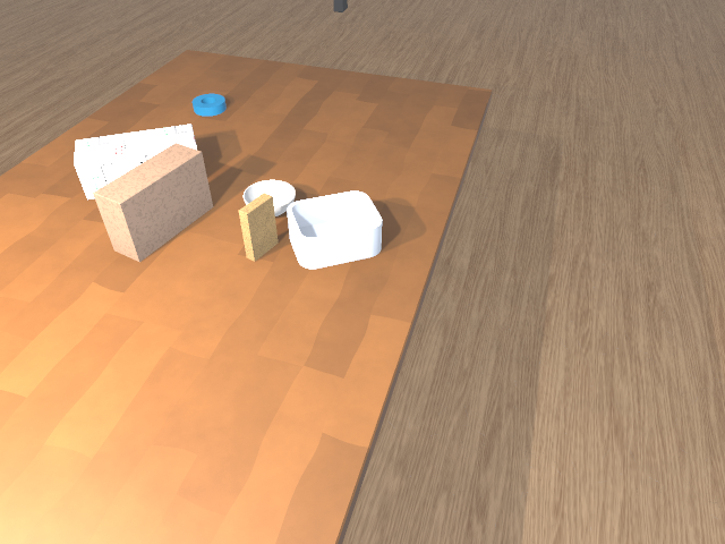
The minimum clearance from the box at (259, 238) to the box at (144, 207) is 12.9 cm.
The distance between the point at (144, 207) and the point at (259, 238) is 16.7 cm.
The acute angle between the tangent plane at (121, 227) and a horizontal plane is 89 degrees.
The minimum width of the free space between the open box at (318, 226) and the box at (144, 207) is 15.2 cm.
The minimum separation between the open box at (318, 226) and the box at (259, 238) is 1.9 cm.
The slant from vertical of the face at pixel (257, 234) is 0 degrees.
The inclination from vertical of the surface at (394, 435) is 90 degrees.
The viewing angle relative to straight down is 48 degrees.
